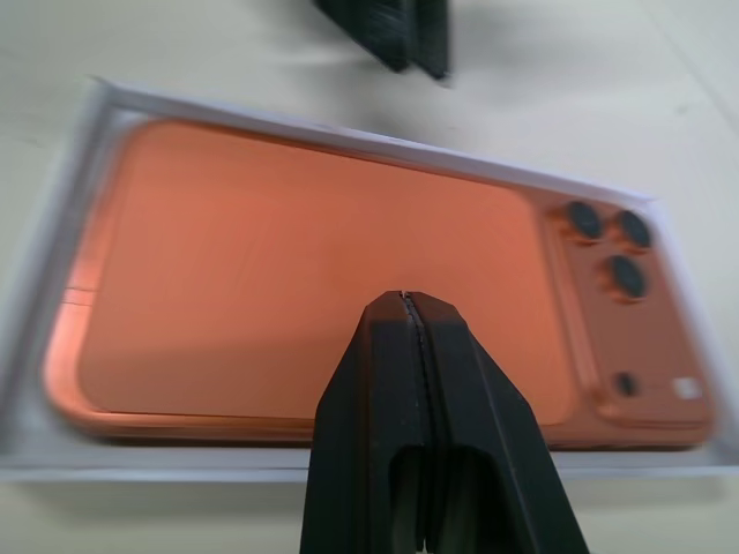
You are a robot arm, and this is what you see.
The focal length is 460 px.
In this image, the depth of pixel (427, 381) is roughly 66 mm.
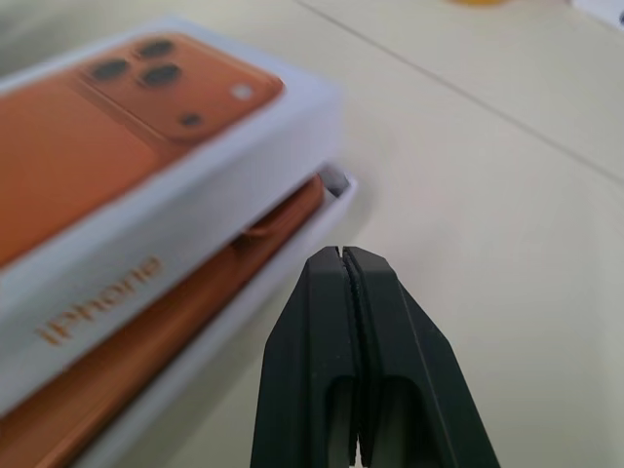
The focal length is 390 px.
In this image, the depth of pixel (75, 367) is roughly 99 mm.
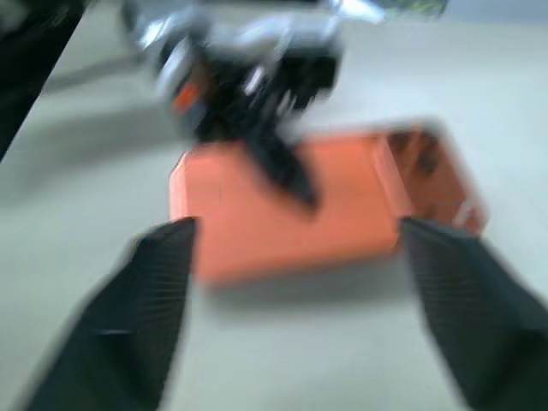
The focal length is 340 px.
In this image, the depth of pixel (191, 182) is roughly 184 mm.
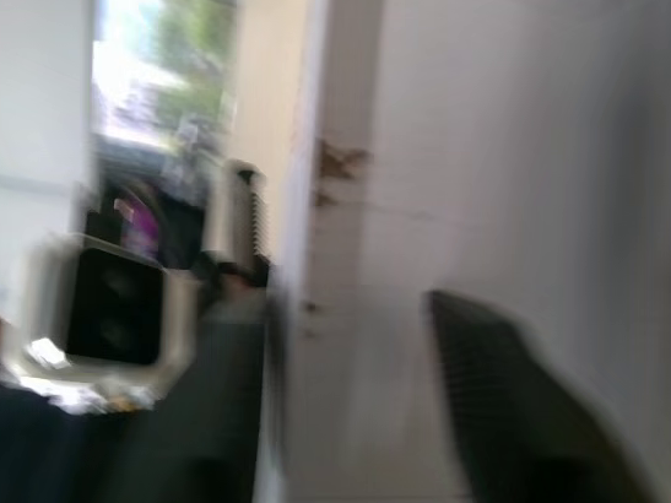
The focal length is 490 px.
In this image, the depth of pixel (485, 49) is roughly 107 mm.
